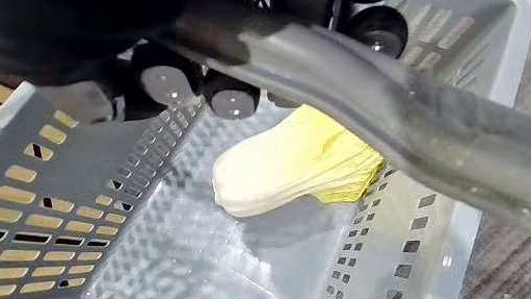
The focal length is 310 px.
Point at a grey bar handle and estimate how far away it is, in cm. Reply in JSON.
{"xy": [485, 154], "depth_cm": 6.6}
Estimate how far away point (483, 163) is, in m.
0.07
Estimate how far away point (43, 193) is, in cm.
23.9
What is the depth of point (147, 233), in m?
0.36
